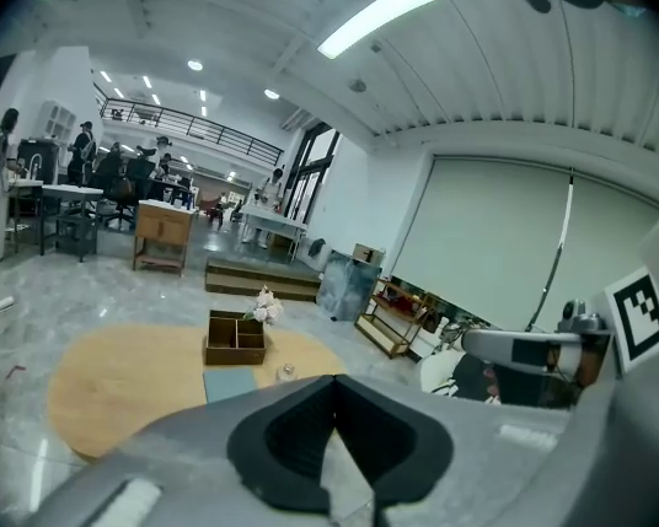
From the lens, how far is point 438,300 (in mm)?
1696

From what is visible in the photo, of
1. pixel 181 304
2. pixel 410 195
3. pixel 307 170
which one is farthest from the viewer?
pixel 307 170

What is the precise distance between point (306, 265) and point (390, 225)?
1602 mm

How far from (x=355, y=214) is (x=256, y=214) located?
5.124 ft

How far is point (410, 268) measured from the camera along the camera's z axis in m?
2.17

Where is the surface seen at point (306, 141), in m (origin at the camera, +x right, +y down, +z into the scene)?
(-0.666, -3.650, 5.062)

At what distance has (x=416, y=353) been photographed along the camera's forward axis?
1.73 meters

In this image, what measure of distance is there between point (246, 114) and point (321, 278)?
4846mm

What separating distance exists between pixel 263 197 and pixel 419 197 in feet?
8.29

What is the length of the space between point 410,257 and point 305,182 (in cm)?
384.6

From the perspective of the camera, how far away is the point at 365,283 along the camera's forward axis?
214.5 cm

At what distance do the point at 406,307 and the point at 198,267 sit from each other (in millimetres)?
2617

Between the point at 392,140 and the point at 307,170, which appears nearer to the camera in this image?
the point at 392,140

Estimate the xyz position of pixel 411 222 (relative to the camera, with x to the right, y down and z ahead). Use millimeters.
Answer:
(1036, -528, 2248)

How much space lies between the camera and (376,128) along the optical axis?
97.93 inches

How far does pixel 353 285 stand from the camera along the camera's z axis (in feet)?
6.80

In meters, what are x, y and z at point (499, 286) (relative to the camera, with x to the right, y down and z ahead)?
(1.622, 0.189, 1.397)

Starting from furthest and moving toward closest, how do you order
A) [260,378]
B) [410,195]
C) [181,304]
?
1. [410,195]
2. [181,304]
3. [260,378]

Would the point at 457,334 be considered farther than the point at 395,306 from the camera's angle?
No

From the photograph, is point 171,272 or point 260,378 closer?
point 260,378

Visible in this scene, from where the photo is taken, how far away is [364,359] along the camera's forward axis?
59.77 inches

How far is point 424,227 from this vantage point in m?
2.10

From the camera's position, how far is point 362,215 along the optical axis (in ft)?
8.96
